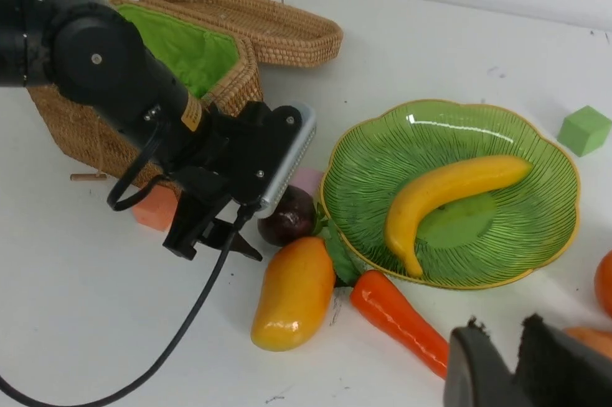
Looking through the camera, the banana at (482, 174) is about 552 mm away.
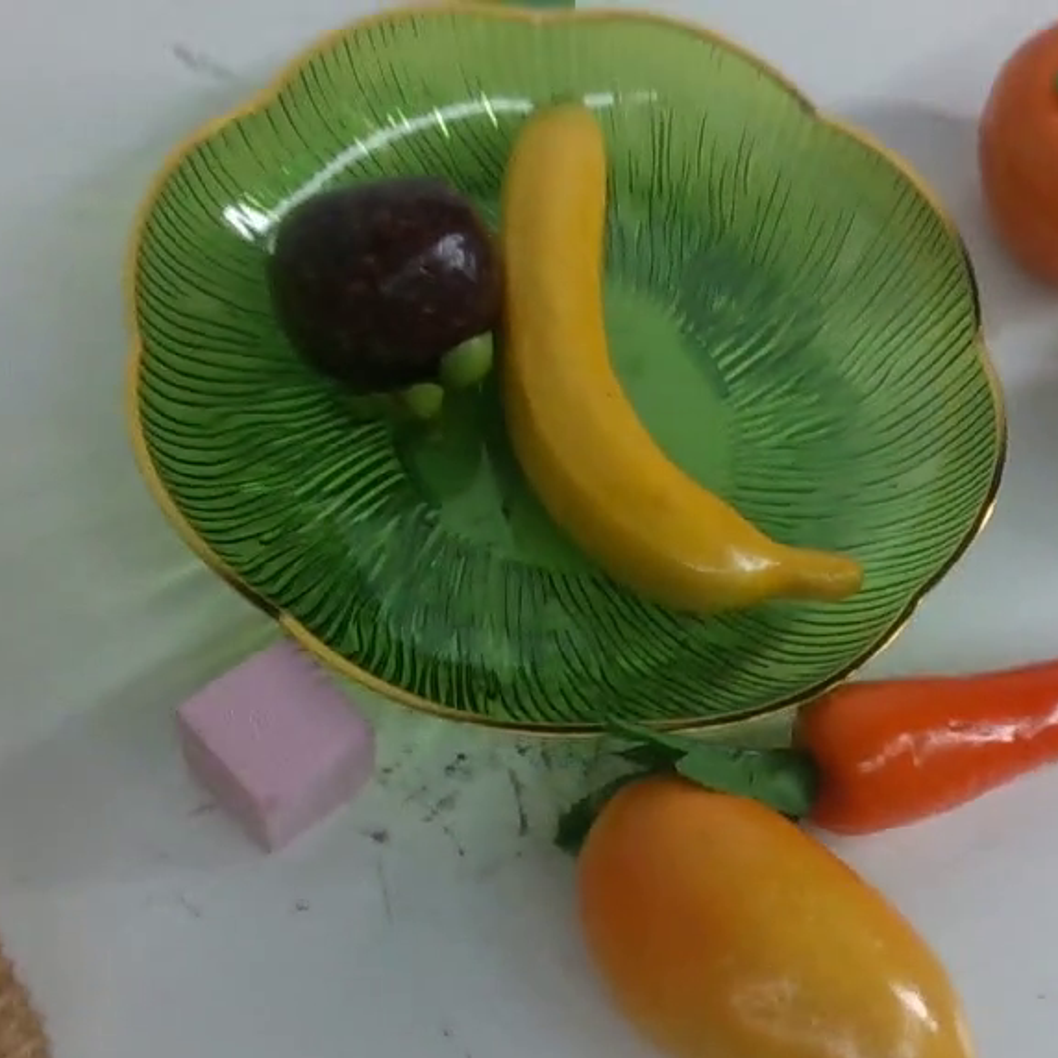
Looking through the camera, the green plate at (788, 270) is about 524 mm away.
